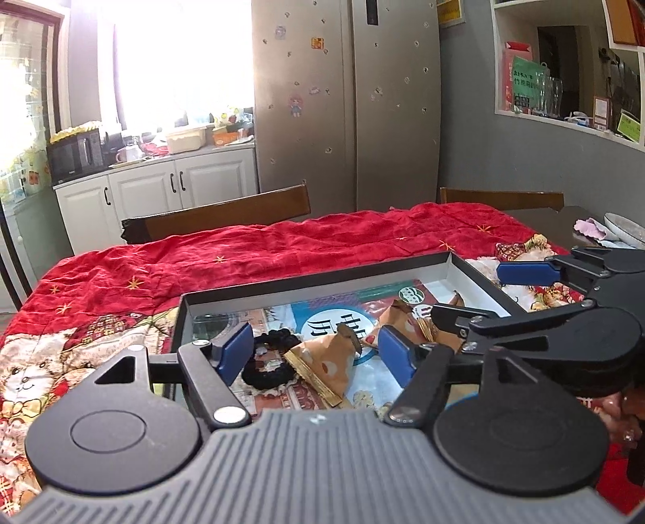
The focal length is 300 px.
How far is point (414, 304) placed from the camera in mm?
312

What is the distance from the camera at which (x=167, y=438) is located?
1.89 inches

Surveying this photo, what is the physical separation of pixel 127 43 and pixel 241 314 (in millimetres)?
2304

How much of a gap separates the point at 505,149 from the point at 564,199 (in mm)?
361

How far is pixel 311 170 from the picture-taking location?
1.312 metres

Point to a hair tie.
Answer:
[270, 369]

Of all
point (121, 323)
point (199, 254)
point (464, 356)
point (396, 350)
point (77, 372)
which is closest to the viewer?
point (464, 356)

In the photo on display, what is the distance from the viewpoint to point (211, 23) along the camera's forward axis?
1.482 meters

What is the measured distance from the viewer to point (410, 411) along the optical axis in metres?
0.061

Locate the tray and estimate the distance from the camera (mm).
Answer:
(315,282), 317 mm

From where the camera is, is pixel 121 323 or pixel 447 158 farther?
pixel 447 158

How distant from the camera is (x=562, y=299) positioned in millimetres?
299

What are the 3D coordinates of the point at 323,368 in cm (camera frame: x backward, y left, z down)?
(-21.3, -0.3, 8.3)

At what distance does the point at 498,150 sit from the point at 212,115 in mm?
1657

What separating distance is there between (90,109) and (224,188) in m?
1.268

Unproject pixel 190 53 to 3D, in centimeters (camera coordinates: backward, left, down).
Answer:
(-155.5, 87.4, -138.1)

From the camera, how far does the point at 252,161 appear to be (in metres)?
1.568

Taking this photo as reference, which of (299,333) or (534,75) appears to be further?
(534,75)

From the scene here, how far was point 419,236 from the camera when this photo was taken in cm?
47.3
